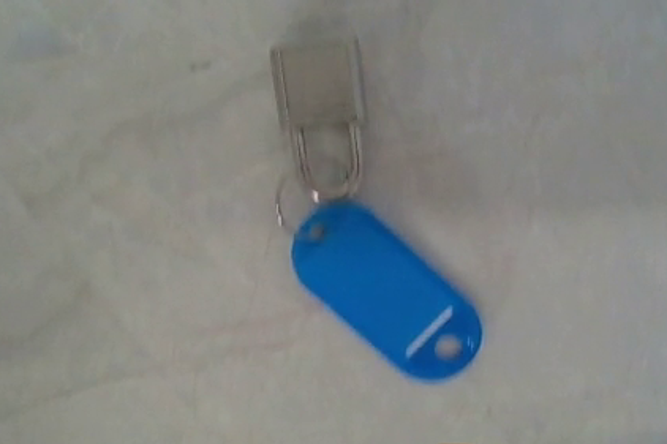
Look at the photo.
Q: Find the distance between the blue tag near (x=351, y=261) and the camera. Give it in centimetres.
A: 13.5cm
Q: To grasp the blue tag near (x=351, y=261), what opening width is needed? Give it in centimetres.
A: 2.1cm
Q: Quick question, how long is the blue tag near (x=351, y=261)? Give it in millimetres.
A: 48mm
